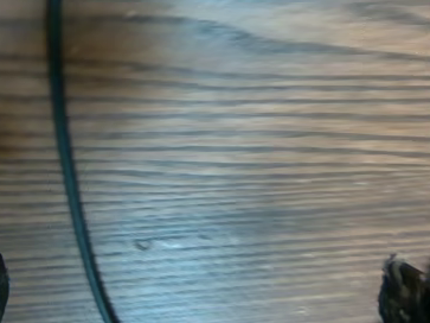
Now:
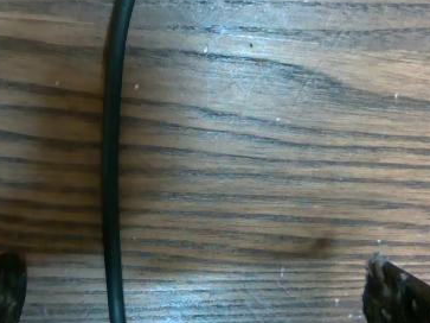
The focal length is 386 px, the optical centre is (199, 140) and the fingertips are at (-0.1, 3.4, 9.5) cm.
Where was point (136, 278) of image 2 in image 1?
[93, 201]
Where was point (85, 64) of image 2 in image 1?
[30, 33]
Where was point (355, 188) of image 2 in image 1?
[268, 121]
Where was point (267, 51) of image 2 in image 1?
[184, 11]
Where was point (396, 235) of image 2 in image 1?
[304, 158]
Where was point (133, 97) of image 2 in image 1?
[72, 58]
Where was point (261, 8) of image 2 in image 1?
out of view
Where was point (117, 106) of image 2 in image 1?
[60, 66]
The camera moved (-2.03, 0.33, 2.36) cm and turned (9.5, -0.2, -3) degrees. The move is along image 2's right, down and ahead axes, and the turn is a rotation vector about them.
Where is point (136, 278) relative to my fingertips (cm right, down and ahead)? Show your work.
Same point in image 1: (93, 201)
Lens distortion: small
Corrected for the turn = (93, 201) rotated by (-9.5, 0.2, 3) degrees = (85, 263)
Shift in x = 85 - 136 = -51 px
Pixels from centre = 85 - 199 = -114 px
Depth = (focal length * move right - pixels from centre * move ahead) / shift = (386 * (-2.03) - (-114) * 2.36) / (-51) = (-783.58 - (-269.04)) / (-51) = -514.54 / (-51) = 10.1 cm
Right of the camera = (x - centre x) * depth / focal length = (136 - 199) * 10.1 / 386 = -1.6 cm
Down from the camera = (y - centre y) * depth / focal length = (278 - 140) * 10.1 / 386 = 3.6 cm
Offset = (right, down, depth) - fingertips = (-1.6, 3.6, 10.1) - (-0.1, 3.4, 9.5) = (-1.5, 0.2, 0.6) cm
If I closed now, would that point be between the fingertips? yes
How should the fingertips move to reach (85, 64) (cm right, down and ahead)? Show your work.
Same point in image 1: (30, 33)
Lens distortion: small
Corrected for the turn = (30, 33) rotated by (-9.5, 0.2, 3) degrees = (41, 91)
Shift in x = 41 - 85 = -44 px
Pixels from centre = 41 - 199 = -158 px
Depth = (focal length * move right - pixels from centre * move ahead) / shift = (386 * (-2.03) - (-158) * 2.36) / (-44) = (-783.58 - (-372.88)) / (-44) = -410.7 / (-44) = 9.3 cm
Right of the camera = (x - centre x) * depth / focal length = (85 - 199) * 9.3 / 386 = -2.7 cm
Down from the camera = (y - centre y) * depth / focal length = (64 - 140) * 9.3 / 386 = -1.8 cm
Offset = (right, down, depth) - fingertips = (-2.7, -1.8, 9.3) - (-0.1, 3.4, 9.5) = (-2.6, -5.2, -0.2) cm
If I closed now, would that point be between the fingertips? no
